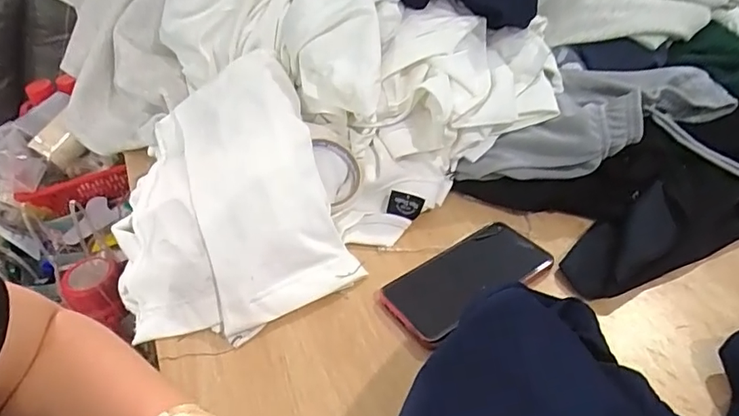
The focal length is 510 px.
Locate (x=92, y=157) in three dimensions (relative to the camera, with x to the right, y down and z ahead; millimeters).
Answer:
(-602, -109, 1067)

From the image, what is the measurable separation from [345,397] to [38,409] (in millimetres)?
223

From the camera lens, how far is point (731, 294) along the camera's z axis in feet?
1.550

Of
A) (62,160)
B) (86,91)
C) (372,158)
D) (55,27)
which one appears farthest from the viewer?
(55,27)

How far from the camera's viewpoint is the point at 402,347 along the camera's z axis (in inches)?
17.73

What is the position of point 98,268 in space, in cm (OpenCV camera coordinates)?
(-42.0, 9.3, 76.4)

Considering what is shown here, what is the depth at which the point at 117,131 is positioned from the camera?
74.4 cm

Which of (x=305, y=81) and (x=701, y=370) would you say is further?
(x=305, y=81)

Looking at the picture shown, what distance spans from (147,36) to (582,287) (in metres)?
0.657

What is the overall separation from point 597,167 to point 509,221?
0.107m

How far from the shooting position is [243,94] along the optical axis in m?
0.582

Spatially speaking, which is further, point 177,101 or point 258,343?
point 177,101

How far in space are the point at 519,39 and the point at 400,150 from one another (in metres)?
0.193

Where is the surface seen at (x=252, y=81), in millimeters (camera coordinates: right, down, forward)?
(-140, -151, 597)

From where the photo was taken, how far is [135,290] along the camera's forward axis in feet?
1.601

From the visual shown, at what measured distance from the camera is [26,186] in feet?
3.266

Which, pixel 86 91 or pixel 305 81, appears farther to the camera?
pixel 86 91

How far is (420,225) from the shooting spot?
22.03 inches

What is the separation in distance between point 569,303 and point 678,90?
1.020ft

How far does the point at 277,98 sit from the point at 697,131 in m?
0.466

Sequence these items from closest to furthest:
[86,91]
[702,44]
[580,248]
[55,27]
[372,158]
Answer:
1. [580,248]
2. [372,158]
3. [702,44]
4. [86,91]
5. [55,27]

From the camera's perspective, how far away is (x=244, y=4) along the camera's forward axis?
62.1cm

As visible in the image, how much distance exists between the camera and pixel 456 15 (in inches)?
22.69
